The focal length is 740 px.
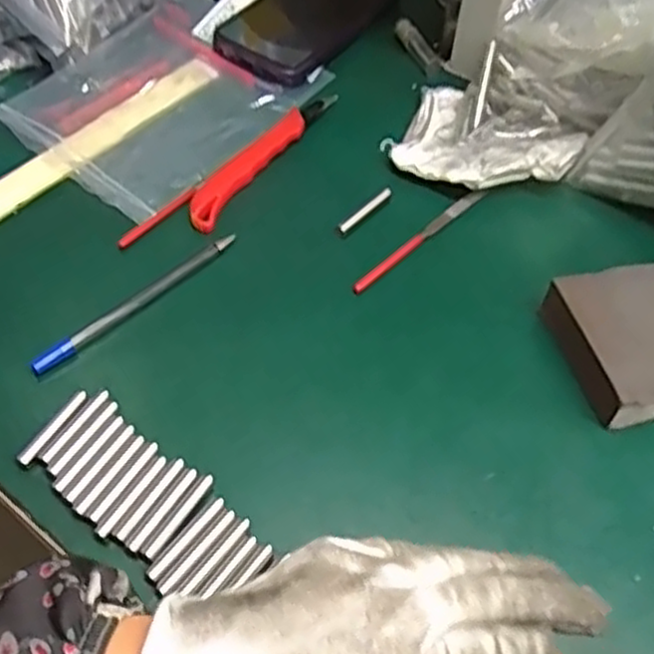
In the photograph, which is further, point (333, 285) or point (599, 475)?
point (333, 285)

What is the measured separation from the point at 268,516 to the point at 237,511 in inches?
0.56

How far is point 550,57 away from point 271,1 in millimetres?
230

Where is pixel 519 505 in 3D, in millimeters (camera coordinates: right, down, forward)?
(89, 84, 352)

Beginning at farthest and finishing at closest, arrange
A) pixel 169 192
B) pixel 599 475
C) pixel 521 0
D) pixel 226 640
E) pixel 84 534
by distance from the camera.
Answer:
pixel 521 0
pixel 169 192
pixel 599 475
pixel 84 534
pixel 226 640

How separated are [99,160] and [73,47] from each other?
10.4cm

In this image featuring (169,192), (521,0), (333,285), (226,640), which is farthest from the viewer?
(521,0)

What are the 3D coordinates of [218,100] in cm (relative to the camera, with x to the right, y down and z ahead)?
(-8.0, -16.5, 55.1)

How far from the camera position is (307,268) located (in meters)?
0.442

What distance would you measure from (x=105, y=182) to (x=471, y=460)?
289mm

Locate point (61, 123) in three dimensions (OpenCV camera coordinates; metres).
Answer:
(-0.183, -0.140, 0.508)

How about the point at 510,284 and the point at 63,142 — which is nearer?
the point at 510,284

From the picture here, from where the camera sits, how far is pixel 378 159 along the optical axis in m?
0.507

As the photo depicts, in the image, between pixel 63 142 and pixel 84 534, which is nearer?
pixel 84 534

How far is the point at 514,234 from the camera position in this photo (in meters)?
0.475

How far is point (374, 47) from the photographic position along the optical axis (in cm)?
60.1

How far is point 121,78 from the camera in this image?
1.802 ft

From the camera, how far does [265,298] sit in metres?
0.428

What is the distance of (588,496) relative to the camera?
35.6 cm

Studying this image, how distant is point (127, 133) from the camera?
523mm

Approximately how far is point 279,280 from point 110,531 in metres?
0.180

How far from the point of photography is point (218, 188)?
47.2 centimetres

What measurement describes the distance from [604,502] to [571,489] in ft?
0.050
